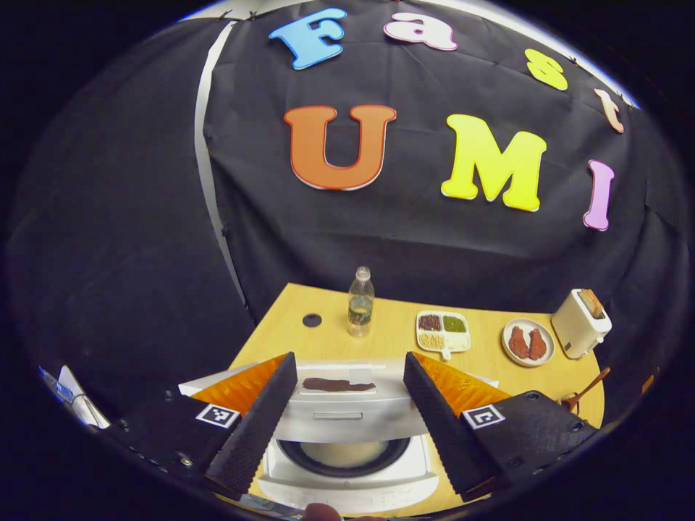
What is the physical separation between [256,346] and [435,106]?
85.1 centimetres

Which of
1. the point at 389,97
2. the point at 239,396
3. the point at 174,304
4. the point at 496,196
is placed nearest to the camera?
the point at 239,396

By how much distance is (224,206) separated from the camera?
711 mm

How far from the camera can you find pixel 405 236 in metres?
0.669

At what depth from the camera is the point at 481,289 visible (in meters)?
0.703

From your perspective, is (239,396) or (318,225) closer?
(239,396)

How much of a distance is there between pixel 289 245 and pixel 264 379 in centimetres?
66.3

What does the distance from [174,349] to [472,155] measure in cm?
124.9

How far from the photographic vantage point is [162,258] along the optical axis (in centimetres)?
56.6

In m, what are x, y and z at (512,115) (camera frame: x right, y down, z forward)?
(0.463, -0.478, 0.402)

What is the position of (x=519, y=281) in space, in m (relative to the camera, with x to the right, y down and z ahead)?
(0.595, 0.080, 0.638)

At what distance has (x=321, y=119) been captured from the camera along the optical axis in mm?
538

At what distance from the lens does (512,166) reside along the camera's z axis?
1.616 feet

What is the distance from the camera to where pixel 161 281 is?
22.59 inches

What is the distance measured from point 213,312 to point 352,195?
0.726 meters

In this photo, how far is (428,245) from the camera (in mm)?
670

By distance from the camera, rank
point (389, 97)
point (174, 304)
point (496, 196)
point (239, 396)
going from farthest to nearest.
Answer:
point (174, 304)
point (496, 196)
point (389, 97)
point (239, 396)

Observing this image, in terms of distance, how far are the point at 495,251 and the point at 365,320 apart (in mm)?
486

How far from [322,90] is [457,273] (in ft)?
2.547

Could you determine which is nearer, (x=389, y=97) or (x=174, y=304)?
(x=389, y=97)

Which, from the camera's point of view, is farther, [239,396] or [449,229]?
[449,229]

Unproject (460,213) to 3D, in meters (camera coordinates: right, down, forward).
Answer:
(0.330, -0.160, 0.610)

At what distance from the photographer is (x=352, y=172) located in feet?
2.012
